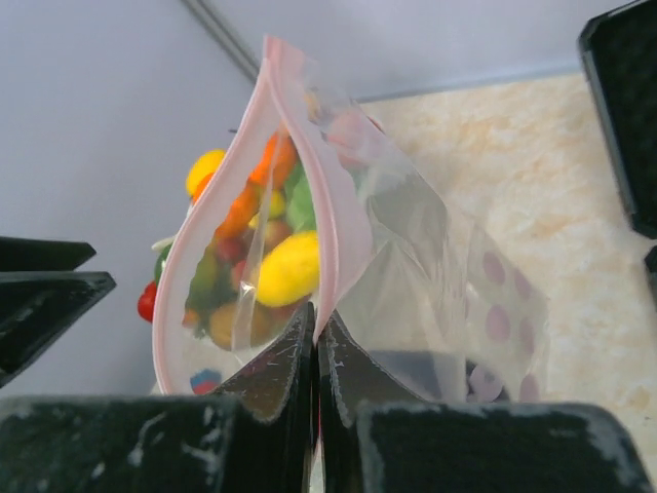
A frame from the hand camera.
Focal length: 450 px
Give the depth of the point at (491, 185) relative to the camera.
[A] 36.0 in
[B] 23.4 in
B
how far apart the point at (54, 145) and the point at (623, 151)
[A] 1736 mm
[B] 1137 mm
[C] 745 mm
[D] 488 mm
C
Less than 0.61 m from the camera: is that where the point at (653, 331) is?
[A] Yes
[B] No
A
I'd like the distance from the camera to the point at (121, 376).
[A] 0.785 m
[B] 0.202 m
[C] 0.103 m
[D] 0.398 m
A
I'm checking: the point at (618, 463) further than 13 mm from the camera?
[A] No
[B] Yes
B
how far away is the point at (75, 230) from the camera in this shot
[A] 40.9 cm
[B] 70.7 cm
B
